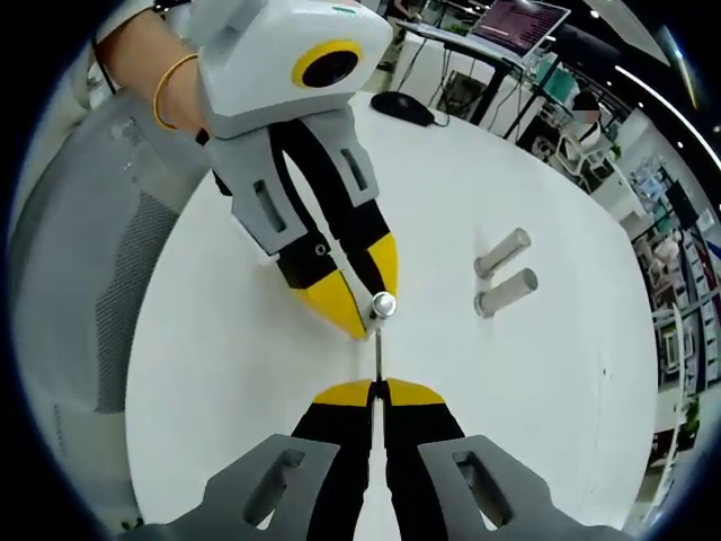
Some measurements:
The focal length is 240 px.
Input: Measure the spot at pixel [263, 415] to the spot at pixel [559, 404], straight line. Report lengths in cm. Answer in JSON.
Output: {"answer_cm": 29.8}
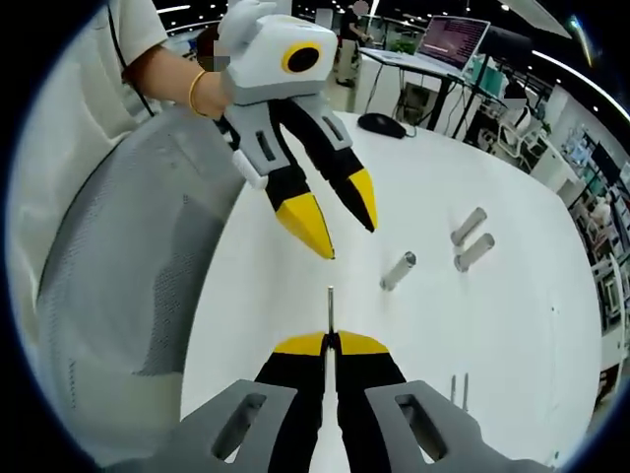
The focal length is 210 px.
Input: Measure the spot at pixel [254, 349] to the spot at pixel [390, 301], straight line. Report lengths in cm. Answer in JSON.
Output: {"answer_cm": 14.8}
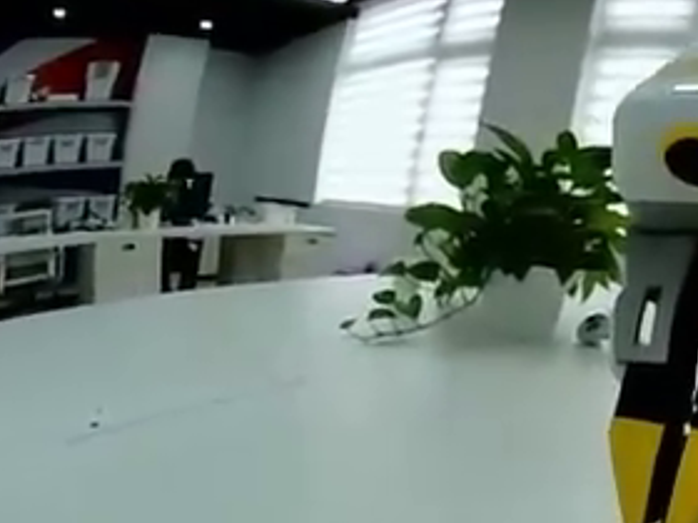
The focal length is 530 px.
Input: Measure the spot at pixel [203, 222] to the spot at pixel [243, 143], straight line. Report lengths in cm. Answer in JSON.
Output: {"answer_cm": 215.9}
